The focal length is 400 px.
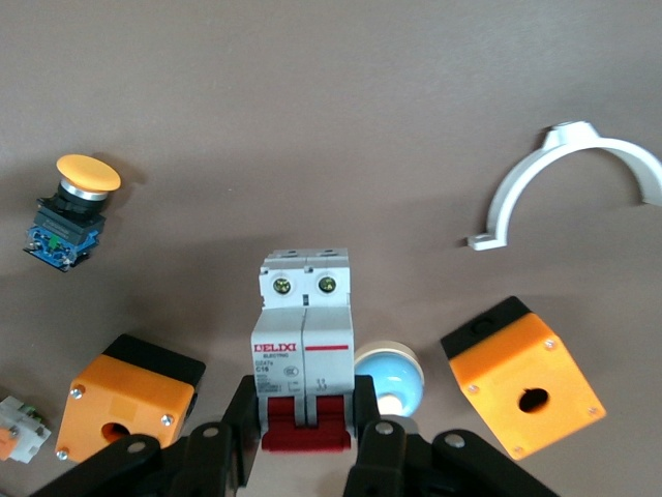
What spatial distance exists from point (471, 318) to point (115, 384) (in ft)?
0.886

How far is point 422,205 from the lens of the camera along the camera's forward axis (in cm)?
29.4

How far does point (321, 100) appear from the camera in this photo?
274mm

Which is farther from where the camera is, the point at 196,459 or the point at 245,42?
the point at 245,42

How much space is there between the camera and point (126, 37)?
0.869 feet

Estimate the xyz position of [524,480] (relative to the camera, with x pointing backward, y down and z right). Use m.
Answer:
(-0.092, 0.053, 0.044)

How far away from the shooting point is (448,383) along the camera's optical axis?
33.8 centimetres

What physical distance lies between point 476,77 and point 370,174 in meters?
0.095

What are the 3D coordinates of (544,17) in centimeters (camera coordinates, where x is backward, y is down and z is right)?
(-25.6, -15.0, 13.6)

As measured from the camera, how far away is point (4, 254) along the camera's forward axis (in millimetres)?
313

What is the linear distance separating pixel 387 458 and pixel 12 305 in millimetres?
356

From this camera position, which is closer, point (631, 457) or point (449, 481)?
point (449, 481)

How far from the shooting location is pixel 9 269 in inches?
12.46

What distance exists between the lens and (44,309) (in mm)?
326

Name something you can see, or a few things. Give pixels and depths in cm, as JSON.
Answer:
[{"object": "breaker", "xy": [303, 338], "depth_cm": 14.0}]

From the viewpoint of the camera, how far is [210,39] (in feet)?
0.866

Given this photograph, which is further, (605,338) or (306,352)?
(605,338)

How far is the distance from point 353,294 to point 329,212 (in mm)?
68
